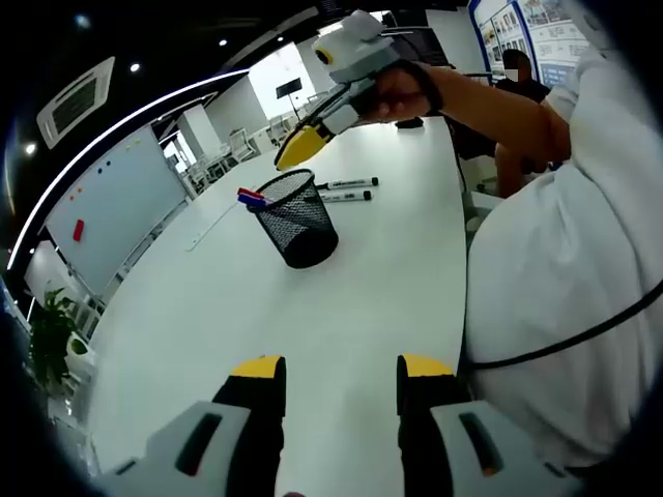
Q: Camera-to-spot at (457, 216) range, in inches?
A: Looks like 9.8 inches.
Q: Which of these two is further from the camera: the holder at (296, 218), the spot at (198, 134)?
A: The spot at (198, 134), by depth.
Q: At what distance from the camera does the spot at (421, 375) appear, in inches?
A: I'd say 3.3 inches.
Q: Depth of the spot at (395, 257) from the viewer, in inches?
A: I'd say 9.3 inches.
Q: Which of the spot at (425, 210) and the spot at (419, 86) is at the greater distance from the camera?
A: That's the spot at (425, 210).
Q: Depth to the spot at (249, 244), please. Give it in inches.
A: Roughly 14.4 inches.
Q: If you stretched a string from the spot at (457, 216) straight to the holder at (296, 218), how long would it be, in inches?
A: Approximately 7.7 inches.
